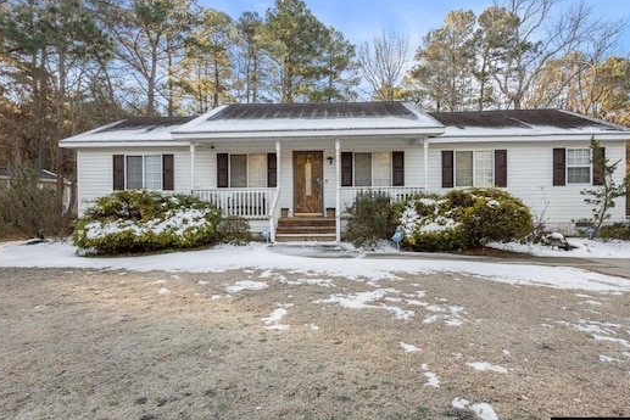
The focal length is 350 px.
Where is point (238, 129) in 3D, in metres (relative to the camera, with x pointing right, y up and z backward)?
(-2.20, 2.32, -10.11)

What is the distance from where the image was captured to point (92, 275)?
20.3 ft

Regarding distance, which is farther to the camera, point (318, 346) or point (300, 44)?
point (300, 44)

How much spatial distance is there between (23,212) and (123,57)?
39.0 ft

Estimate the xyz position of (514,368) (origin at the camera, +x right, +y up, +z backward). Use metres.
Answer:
(1.53, -1.21, -2.72)

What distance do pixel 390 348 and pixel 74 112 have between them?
2064cm

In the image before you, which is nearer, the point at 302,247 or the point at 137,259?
the point at 137,259

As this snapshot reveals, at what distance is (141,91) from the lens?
2073cm

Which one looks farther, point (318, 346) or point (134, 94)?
point (134, 94)

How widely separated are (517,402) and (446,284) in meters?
3.19

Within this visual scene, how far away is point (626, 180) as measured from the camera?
9.86m

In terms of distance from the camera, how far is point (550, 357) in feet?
9.60

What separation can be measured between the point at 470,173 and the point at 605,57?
16933mm

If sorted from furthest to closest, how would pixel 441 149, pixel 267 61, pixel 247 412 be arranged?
pixel 267 61
pixel 441 149
pixel 247 412

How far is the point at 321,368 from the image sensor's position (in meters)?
2.73

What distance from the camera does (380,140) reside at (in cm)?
1098

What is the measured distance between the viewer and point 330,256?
811cm

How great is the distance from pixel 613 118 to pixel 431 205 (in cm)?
1832

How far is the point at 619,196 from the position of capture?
10.4 meters

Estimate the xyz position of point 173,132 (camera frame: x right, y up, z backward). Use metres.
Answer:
(-3.96, 2.19, -9.89)

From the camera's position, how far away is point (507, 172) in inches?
440

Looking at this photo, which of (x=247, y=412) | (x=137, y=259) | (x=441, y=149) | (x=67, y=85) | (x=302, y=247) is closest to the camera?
(x=247, y=412)

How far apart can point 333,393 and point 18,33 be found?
1340 cm
